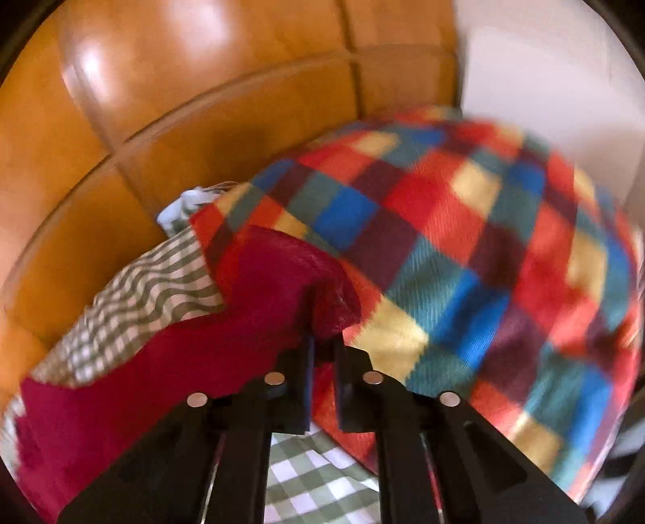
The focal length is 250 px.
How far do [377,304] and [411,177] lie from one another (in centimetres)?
12.3

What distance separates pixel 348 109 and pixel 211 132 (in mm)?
239

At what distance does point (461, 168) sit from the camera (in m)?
0.197

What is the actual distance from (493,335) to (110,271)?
1.539ft

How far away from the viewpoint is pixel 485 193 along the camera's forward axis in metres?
0.174

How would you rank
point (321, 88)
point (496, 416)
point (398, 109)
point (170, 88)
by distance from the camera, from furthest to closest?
point (398, 109)
point (321, 88)
point (170, 88)
point (496, 416)

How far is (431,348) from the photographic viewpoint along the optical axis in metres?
0.134

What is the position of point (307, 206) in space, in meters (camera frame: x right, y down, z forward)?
(-0.013, -0.056, 0.217)

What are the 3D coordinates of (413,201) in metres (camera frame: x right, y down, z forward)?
(0.073, -0.055, 0.186)

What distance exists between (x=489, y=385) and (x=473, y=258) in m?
0.086

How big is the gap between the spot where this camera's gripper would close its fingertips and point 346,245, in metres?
0.079

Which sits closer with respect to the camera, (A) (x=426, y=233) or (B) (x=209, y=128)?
(A) (x=426, y=233)

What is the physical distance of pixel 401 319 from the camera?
0.146 meters

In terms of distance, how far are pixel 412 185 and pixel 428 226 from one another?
0.157 ft

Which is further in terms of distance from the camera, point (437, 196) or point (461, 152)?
point (461, 152)

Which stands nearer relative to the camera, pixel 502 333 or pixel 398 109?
pixel 502 333

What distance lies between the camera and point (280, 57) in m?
0.252

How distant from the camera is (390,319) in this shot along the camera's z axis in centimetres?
14.8

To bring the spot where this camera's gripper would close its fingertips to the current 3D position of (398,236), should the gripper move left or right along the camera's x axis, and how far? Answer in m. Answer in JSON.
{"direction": "right", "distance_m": 0.054}

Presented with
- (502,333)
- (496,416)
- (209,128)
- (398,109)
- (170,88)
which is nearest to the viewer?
(496,416)

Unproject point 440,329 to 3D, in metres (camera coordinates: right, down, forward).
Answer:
(0.071, 0.036, 0.137)

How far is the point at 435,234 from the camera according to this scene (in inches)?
6.54

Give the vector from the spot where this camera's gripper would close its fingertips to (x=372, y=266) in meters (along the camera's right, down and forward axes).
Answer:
(0.033, -0.039, 0.040)

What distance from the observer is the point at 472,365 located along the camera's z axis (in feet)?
0.395

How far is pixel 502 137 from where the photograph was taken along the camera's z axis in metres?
0.221

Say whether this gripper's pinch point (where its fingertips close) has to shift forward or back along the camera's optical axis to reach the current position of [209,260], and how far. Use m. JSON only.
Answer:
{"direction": "forward", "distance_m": 0.107}

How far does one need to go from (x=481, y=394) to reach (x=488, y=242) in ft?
0.349
